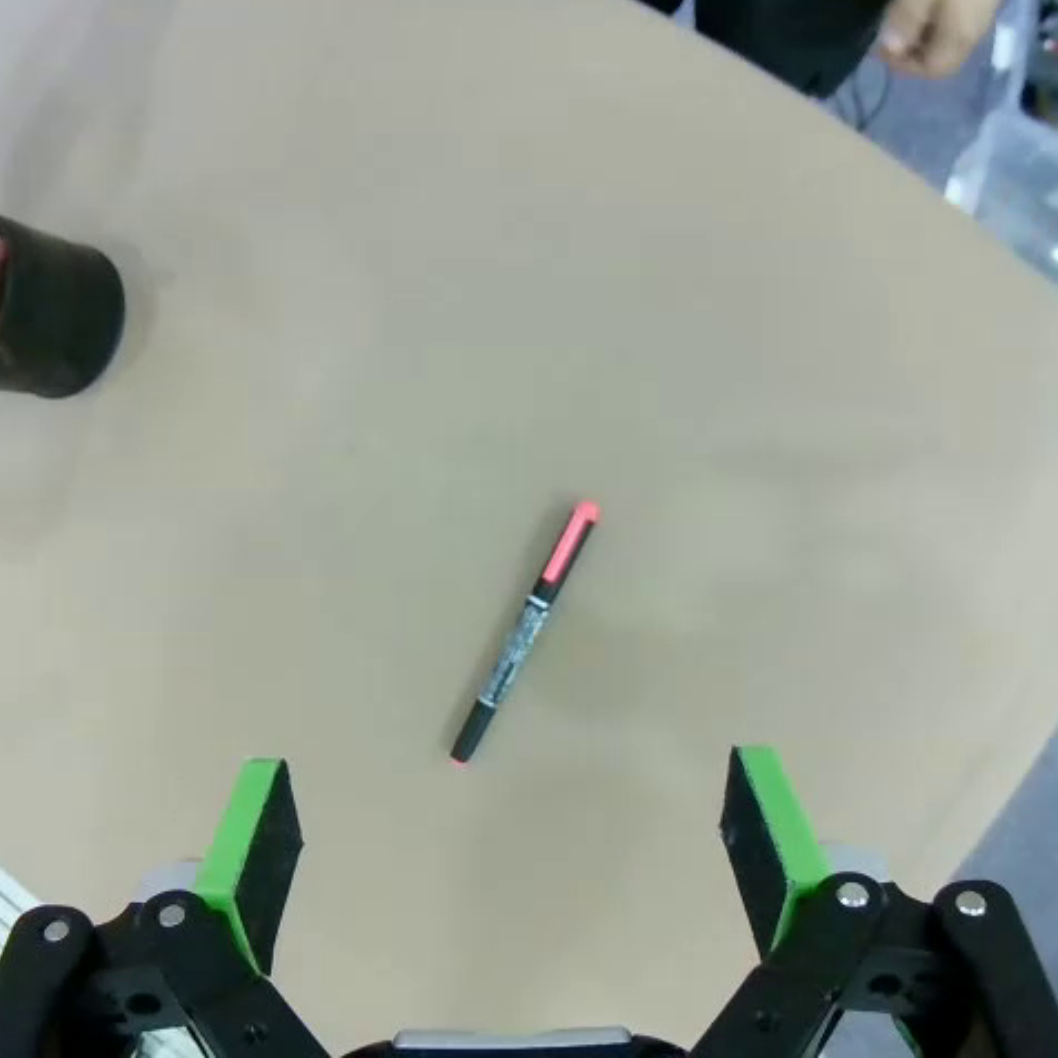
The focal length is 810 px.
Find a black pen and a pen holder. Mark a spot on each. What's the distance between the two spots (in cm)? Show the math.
Black pen: pixel (583, 518), depth ≈ 34.9 cm
Pen holder: pixel (56, 336), depth ≈ 31.9 cm
Offset in the image plane ≈ 25.1 cm
Depth offset = 34.9 − 31.9 = 3.0 cm
Straight-line distance = √(offset in the image plane² + depth offset²) = √(25.1² + 3.0²) = 25.3 cm
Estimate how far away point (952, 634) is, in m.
0.352
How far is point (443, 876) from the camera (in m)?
0.388
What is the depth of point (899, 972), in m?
0.086
